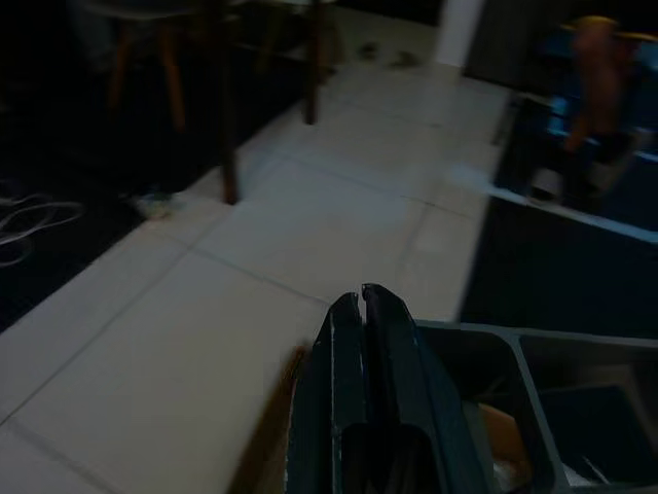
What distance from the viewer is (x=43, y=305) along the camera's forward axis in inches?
37.17

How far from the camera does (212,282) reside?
1.015 meters

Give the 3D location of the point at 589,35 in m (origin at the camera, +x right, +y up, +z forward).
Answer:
(0.682, 0.546, 1.090)

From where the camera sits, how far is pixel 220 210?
3.939ft

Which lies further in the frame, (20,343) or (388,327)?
(20,343)

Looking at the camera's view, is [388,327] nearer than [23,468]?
Yes

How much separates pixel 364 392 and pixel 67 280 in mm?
1118

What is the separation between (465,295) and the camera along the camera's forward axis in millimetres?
1036

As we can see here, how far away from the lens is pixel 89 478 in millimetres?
724

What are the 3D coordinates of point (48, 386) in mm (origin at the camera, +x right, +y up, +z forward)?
(-556, -281, 825)

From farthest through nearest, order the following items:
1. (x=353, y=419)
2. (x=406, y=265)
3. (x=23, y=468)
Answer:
(x=406, y=265) > (x=23, y=468) > (x=353, y=419)

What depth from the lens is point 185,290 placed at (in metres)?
0.993

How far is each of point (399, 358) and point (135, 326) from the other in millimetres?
967

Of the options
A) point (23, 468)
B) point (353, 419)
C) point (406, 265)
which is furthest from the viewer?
point (406, 265)

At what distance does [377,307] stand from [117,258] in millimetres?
1106

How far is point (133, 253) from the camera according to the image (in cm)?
106.3

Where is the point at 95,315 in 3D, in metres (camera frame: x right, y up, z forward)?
(-0.525, -0.160, 0.934)

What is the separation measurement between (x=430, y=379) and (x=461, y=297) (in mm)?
1011

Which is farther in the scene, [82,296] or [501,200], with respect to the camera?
[501,200]

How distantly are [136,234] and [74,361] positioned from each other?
0.369 m

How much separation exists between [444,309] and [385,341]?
0.969 meters

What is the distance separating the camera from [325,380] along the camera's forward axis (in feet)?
0.240

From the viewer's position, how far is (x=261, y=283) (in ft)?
3.348
